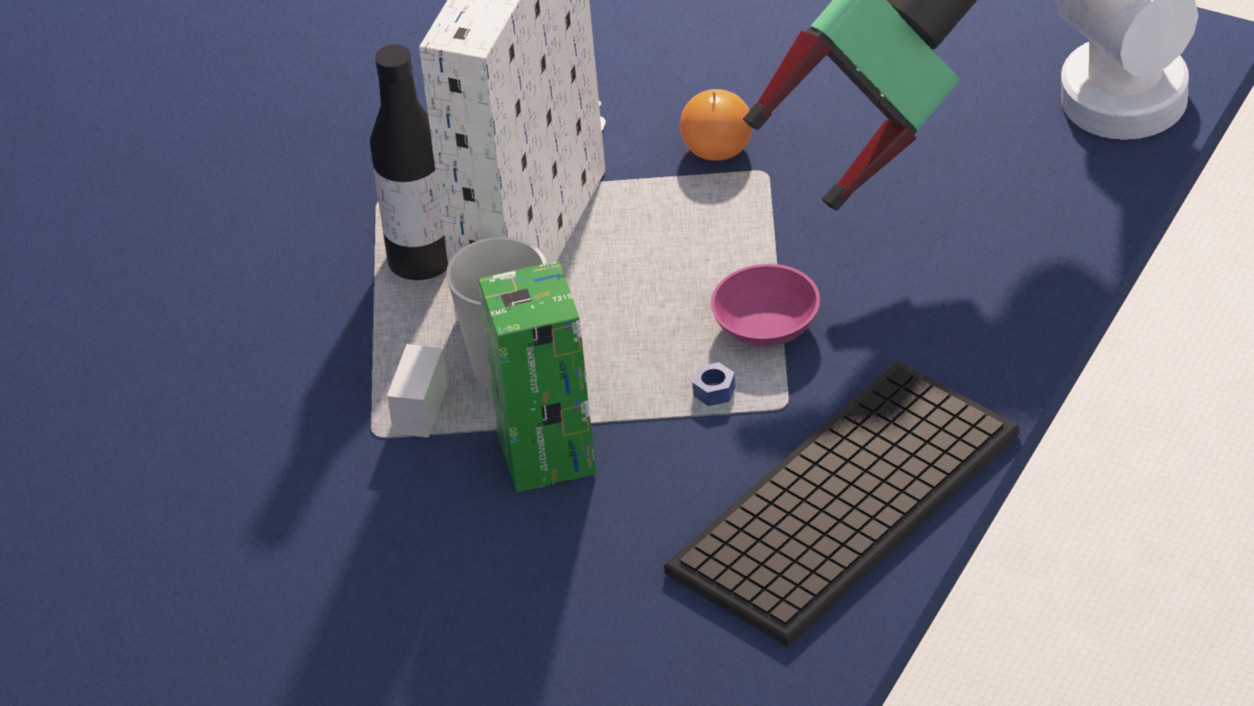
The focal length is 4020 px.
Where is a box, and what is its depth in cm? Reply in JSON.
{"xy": [537, 375], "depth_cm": 324.8}
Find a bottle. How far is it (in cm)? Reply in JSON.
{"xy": [406, 172], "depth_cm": 344.2}
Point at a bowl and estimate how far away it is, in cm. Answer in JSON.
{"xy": [765, 304], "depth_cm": 347.1}
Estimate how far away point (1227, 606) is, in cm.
434.2
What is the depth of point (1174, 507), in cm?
445.4
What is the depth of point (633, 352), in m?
3.44
